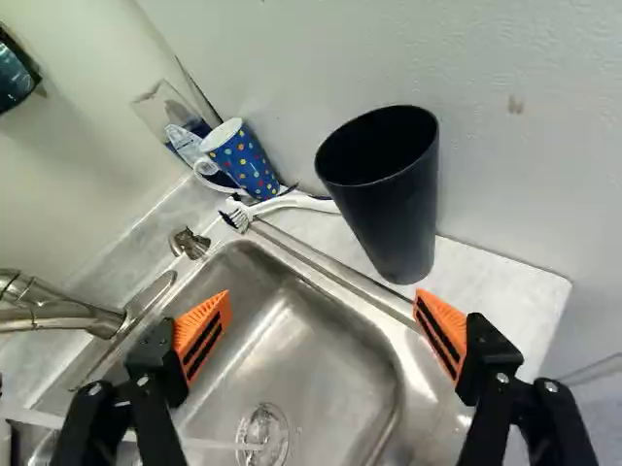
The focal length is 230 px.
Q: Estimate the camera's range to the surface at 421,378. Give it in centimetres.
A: About 21.4 centimetres from the camera.
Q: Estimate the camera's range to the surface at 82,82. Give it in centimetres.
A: About 35.5 centimetres from the camera.
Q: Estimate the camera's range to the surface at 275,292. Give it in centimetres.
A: About 53.7 centimetres from the camera.
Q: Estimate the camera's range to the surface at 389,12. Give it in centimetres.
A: About 14.6 centimetres from the camera.
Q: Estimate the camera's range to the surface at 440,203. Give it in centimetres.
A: About 24.8 centimetres from the camera.
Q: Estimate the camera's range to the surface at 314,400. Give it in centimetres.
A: About 42.8 centimetres from the camera.
